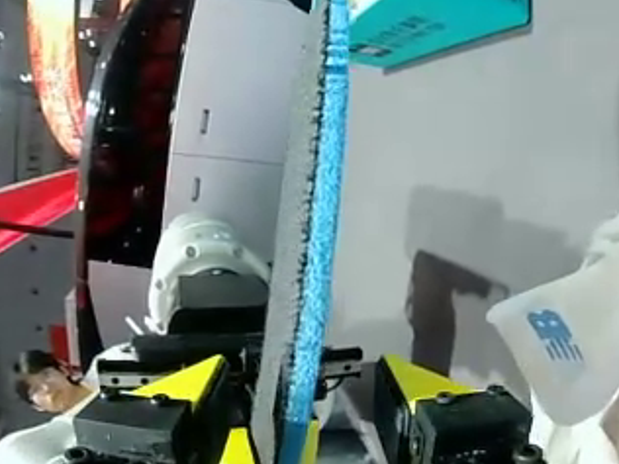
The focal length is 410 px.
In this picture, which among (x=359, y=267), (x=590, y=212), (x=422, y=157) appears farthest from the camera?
(x=359, y=267)

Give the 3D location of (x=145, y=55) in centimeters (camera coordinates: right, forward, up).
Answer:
(-104.0, 232.5, 111.1)

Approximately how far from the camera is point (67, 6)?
14.194 feet

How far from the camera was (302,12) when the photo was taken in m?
2.44

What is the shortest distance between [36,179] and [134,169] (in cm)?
365.0

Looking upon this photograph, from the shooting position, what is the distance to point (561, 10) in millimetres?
281

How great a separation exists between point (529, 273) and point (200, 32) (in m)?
2.54

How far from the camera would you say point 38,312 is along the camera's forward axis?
16.613 ft

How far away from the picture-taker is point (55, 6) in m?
4.28

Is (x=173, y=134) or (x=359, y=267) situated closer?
(x=359, y=267)

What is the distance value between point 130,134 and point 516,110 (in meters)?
2.53

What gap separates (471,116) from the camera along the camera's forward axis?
43.1 cm

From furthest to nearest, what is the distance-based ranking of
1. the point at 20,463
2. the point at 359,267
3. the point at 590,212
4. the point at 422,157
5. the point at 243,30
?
the point at 243,30 → the point at 359,267 → the point at 422,157 → the point at 20,463 → the point at 590,212

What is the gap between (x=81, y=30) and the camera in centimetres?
460.5

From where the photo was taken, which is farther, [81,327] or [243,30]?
[81,327]

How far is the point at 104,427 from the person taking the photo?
70 mm

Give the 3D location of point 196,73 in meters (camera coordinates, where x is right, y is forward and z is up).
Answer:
(-0.702, 2.390, 0.985)

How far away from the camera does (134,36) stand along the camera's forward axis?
2.28 m

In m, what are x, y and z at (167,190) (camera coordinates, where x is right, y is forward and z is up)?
(-0.900, 2.521, 0.256)

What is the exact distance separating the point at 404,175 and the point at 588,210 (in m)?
0.34

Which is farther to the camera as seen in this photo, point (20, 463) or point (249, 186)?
point (249, 186)

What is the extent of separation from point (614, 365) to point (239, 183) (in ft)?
8.36

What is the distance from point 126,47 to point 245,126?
3.132 feet
